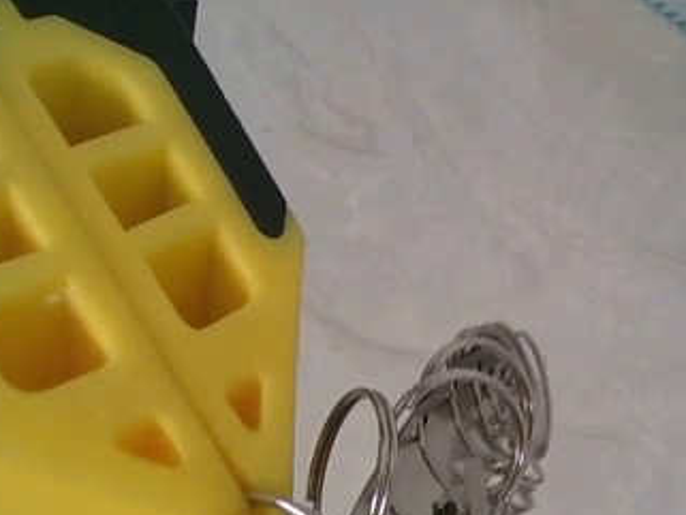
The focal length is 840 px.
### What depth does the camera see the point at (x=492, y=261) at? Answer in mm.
537 mm.

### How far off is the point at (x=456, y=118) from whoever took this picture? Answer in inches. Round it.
24 in.

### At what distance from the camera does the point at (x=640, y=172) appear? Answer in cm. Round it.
56 cm.

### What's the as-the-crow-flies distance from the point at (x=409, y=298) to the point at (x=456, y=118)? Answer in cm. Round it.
15 cm.

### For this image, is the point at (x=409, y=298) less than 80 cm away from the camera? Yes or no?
Yes.

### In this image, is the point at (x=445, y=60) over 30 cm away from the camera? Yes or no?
Yes.

